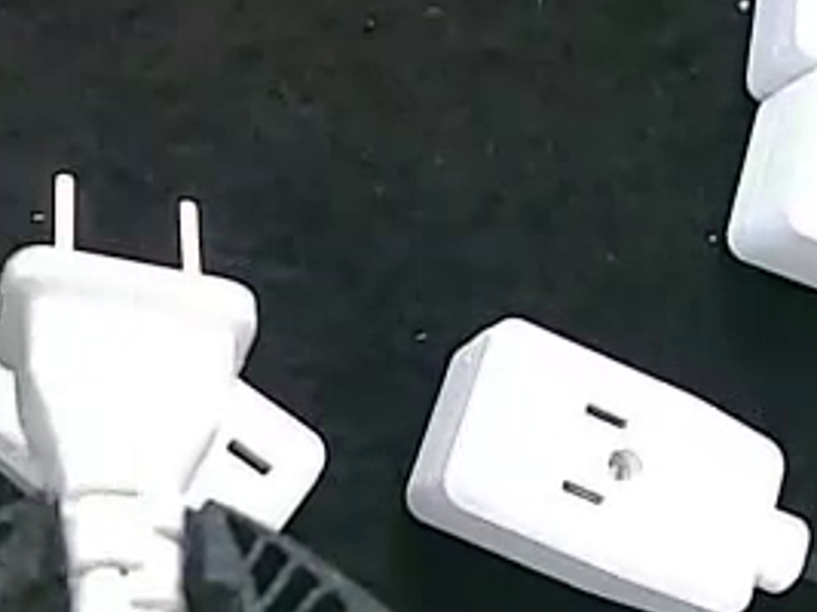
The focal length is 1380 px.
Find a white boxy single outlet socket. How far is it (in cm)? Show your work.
Pixel: (595, 469)
Opposite edges: (435, 405), (804, 563)
Apparent size = sqrt((804 - 435)^2 + (563 - 405)^2) = 401 px
Real size: about 5.8 cm
Distance = focal length * real size / apparent size = 1380 * 5.8 / 401 = 20.0 cm
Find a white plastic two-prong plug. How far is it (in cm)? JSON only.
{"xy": [120, 347], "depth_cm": 12.7}
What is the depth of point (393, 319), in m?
0.22
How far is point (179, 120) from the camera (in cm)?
22.4
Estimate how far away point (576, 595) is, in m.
0.21
